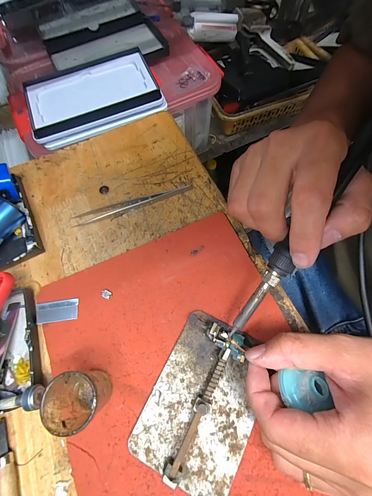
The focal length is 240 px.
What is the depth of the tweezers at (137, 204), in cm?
26.9
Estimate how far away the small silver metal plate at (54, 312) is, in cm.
22.6
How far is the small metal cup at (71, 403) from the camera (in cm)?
17.8
